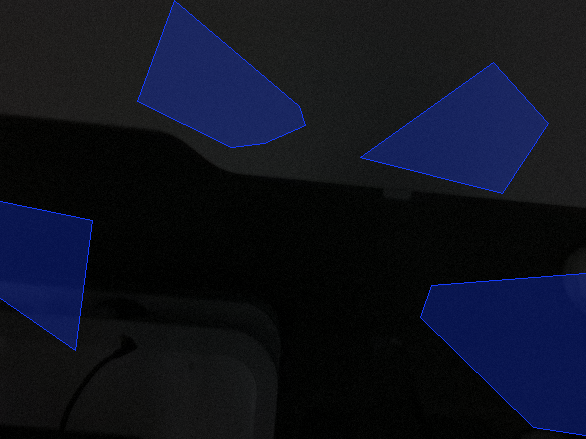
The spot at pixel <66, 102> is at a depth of 0.40 m.
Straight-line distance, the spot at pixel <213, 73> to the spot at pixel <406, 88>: 0.14 m.
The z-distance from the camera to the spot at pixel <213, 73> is 0.40 m.
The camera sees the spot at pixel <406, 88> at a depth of 0.41 m.
